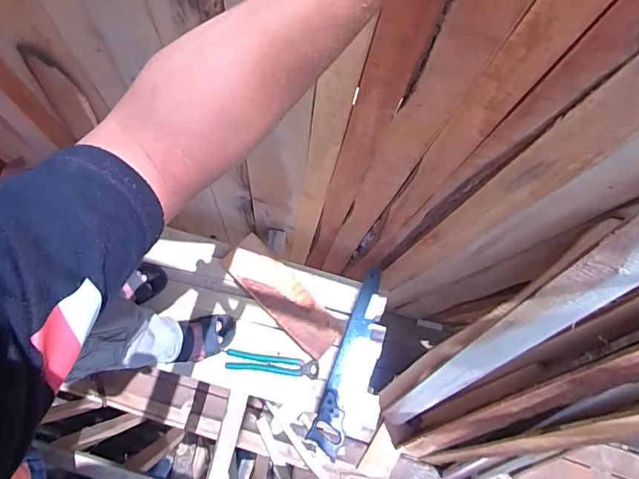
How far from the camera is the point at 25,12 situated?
0.68 meters

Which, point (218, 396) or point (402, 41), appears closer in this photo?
point (402, 41)

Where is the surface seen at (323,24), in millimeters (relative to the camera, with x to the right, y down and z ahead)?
(2, -112, 246)

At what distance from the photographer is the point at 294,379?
1247mm

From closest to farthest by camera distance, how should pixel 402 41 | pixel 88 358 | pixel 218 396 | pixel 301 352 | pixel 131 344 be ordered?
pixel 402 41 → pixel 88 358 → pixel 131 344 → pixel 301 352 → pixel 218 396

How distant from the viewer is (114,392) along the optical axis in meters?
1.95

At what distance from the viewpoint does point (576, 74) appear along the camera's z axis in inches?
20.84

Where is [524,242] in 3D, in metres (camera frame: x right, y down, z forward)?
(0.425, 0.005, 1.020)

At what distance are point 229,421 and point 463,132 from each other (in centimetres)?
95.0

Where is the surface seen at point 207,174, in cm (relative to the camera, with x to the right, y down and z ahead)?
(-7.6, -4.4, 31.2)

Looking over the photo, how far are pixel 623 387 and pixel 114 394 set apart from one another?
70.56 inches

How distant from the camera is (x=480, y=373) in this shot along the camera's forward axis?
3.984 ft

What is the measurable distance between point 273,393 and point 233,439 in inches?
6.29

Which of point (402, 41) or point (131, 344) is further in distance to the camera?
point (131, 344)

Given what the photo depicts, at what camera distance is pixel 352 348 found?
1.30 meters

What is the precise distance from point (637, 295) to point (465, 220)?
1.073 ft

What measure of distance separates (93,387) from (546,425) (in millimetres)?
1703

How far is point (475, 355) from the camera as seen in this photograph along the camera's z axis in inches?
47.14

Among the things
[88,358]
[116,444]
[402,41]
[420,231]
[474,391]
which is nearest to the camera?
[402,41]

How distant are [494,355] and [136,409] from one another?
147.3cm

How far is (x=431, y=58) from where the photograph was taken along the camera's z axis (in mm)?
552

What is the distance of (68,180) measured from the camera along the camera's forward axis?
0.858ft

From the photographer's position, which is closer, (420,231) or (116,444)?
(420,231)
